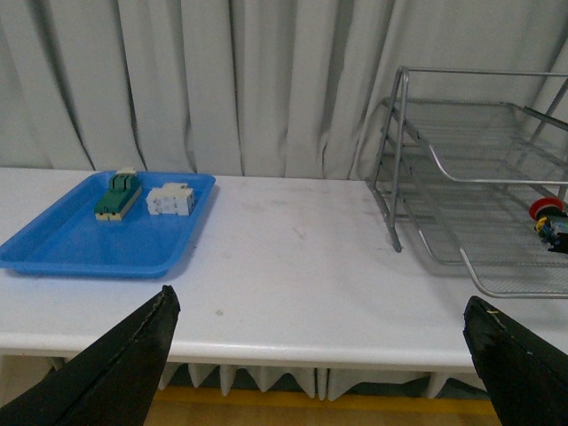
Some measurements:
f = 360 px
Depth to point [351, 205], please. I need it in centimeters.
Depth: 70.4 cm.

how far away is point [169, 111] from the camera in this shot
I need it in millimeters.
Around 711 mm.

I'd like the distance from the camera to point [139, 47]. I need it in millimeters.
Roughly 644 mm.

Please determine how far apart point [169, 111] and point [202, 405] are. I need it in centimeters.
Looks like 79.6 cm.

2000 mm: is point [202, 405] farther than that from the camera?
no

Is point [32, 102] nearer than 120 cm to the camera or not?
yes

